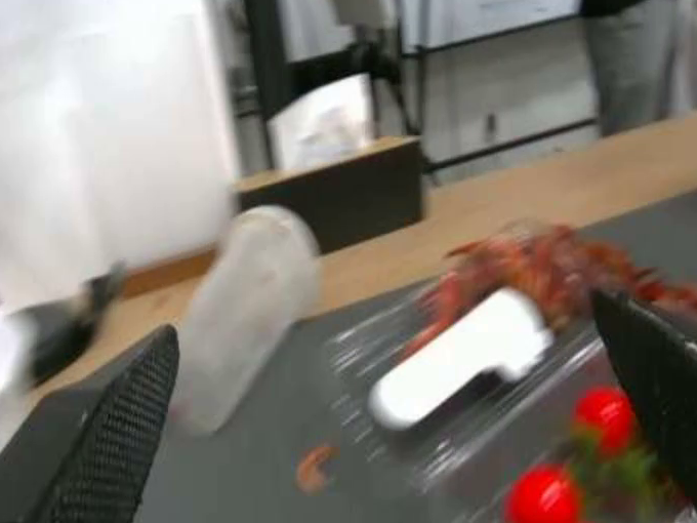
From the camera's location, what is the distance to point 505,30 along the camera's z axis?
252.7 centimetres

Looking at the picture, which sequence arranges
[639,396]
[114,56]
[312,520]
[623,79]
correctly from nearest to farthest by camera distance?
1. [639,396]
2. [312,520]
3. [114,56]
4. [623,79]

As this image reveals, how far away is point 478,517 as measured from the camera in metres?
0.249

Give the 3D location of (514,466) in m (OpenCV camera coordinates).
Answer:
(0.089, 0.082, 0.266)

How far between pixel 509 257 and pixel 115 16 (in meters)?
0.505

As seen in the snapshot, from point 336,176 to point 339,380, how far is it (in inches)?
10.03

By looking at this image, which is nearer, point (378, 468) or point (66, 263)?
point (378, 468)

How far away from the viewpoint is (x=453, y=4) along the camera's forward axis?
248.2cm

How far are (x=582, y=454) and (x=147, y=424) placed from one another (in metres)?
0.227

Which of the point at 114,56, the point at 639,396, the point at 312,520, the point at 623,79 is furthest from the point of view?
the point at 623,79

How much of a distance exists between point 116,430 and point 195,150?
55.6cm

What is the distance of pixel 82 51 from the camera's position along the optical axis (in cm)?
59.6

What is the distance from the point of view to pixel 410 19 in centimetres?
251.0

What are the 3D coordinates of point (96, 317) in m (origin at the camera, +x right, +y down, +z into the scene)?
(-0.294, 0.049, 0.573)

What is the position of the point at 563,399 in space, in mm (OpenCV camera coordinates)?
(128, 62, 297)

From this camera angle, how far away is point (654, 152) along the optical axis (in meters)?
0.669

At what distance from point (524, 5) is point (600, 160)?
2055mm

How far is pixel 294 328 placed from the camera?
46.5 cm

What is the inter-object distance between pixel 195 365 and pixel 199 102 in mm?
335

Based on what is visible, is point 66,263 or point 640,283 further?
point 66,263

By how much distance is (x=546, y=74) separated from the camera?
267.7 centimetres

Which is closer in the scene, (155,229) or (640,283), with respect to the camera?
(640,283)

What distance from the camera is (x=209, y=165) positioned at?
620 millimetres
